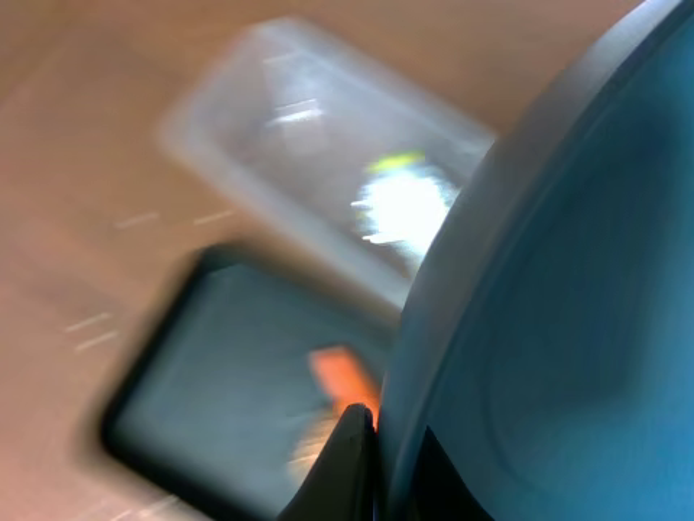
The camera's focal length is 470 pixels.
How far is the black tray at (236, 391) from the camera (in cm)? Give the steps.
True span ≈ 19.8 cm
Opposite edges: (176, 495), (307, 285)
Apparent span = √((307 - 176)² + (495 - 285)²) = 248 px
Distance = focal length × true span / apparent span = 470 × 19.8 / 248 = 37.5 cm
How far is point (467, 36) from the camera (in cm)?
49.4
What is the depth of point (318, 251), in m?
0.426
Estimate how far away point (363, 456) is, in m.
0.070
